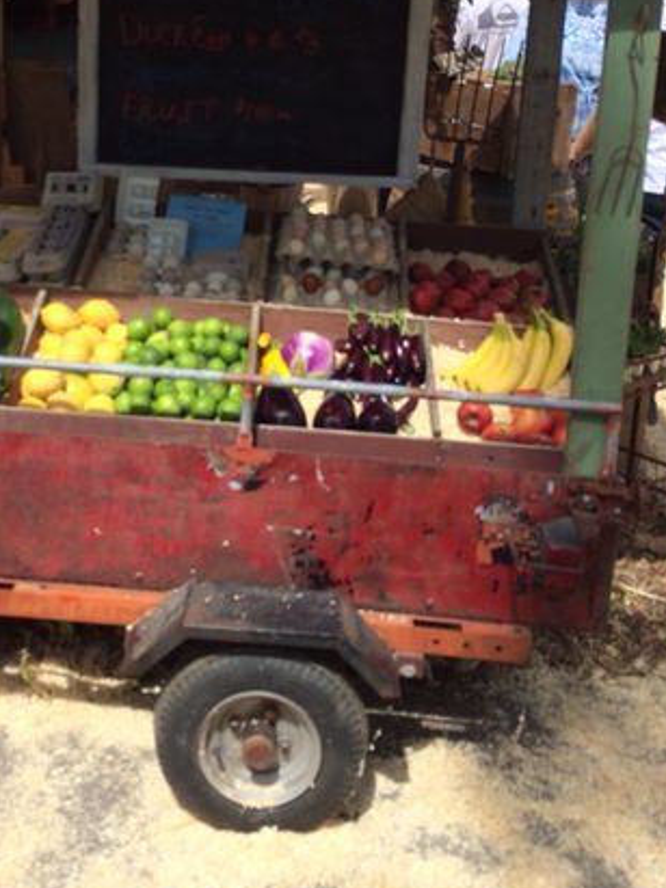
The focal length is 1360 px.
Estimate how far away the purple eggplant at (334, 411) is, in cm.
441.8
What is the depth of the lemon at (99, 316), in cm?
511.3
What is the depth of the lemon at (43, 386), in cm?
463.9
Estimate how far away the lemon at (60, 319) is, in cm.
505.1
